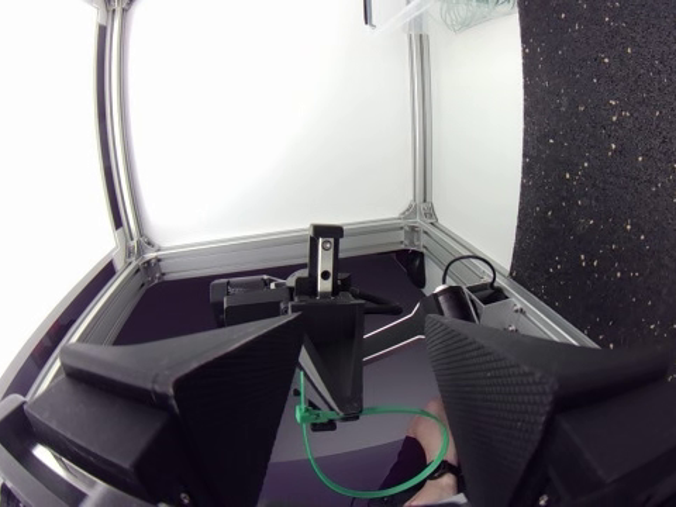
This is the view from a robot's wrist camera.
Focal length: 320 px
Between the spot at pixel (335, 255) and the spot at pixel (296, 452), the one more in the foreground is the spot at pixel (335, 255).
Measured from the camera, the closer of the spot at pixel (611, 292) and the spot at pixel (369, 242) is the spot at pixel (611, 292).
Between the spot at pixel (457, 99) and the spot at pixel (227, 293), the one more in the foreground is the spot at pixel (227, 293).
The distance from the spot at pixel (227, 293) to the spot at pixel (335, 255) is 12.3 centimetres.
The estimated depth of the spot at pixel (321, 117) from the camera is 70.1 centimetres.
